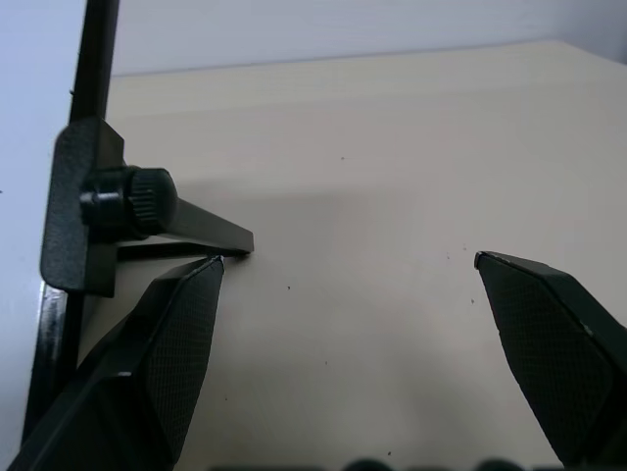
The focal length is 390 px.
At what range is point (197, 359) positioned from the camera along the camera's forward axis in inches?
3.21

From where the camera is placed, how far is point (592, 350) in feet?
0.201

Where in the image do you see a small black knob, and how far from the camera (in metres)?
(124, 198), 0.078 metres

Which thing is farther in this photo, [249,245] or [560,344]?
[249,245]

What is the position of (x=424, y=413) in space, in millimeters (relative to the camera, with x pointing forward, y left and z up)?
(120, -36, -56)

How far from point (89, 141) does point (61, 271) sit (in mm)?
28

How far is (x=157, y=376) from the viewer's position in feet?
0.207

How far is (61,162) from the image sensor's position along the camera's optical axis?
0.081 m

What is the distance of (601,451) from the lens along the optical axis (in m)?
0.064

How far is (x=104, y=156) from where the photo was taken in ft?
0.276

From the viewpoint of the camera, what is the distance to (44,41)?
0.096 meters

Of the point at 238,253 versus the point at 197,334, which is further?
the point at 238,253

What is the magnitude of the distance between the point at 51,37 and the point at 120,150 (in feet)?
0.125

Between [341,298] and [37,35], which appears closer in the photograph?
[37,35]

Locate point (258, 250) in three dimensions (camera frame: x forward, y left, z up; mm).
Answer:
(184, 24, -7)

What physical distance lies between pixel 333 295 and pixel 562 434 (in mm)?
98

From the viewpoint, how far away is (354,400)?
12.6 cm

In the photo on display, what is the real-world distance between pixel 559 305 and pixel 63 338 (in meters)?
0.094
